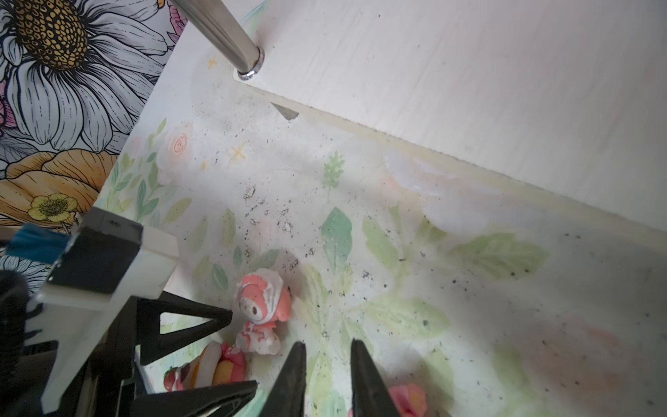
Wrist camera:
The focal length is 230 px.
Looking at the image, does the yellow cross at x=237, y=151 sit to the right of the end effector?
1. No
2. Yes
1.
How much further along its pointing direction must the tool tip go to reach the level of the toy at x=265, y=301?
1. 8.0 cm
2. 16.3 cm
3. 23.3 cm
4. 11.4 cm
1.
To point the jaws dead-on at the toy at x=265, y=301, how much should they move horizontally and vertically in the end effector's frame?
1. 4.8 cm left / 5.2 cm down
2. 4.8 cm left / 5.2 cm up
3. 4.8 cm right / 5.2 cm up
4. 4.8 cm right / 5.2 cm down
1.
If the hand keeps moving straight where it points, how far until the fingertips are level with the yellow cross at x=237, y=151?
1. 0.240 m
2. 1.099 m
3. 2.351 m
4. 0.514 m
1.
